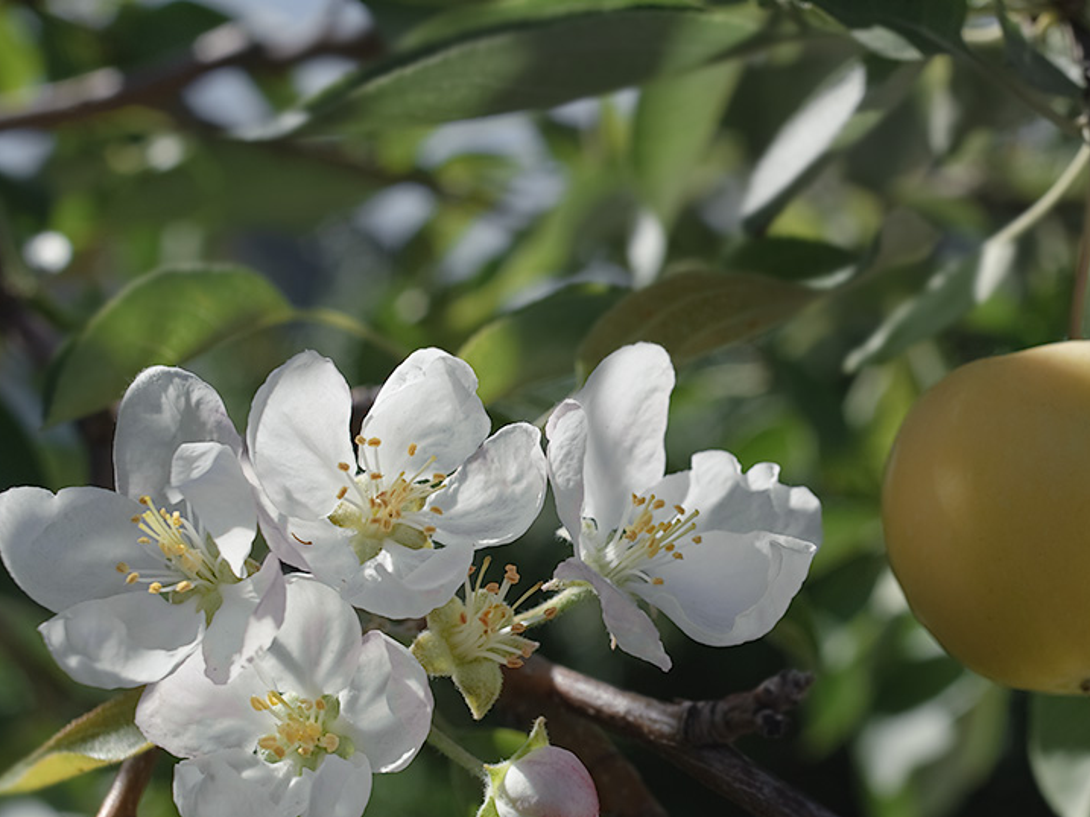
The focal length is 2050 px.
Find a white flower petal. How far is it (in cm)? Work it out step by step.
Location: (625, 428)
Edges: (605, 525), (640, 344)
Size in the image = sqrt((640 - 605)^2 + (525 - 344)^2) = 184 px
True size ≈ 2.3 cm
Distance = focal length * true size / size in the image = 2050 * 2.3 / 184 = 25.6 cm
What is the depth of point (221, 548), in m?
0.246
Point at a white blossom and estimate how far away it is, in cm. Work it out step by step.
Location: (671, 518)
Edges: (573, 396), (765, 633)
Size in the image = sqrt((765 - 573)^2 + (633 - 396)^2) = 305 px
True size ≈ 3.9 cm
Distance = focal length * true size / size in the image = 2050 * 3.9 / 305 = 26.2 cm
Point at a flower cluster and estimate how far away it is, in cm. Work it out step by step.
Location: (389, 545)
Edges: (37, 600), (815, 527)
Size in the image = sqrt((815 - 37)^2 + (600 - 527)^2) = 781 px
True size ≈ 9.4 cm
Distance = focal length * true size / size in the image = 2050 * 9.4 / 781 = 24.7 cm
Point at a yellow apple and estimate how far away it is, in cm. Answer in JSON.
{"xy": [1077, 514], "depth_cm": 27.0}
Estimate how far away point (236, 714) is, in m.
0.243
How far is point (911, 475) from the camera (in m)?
0.286
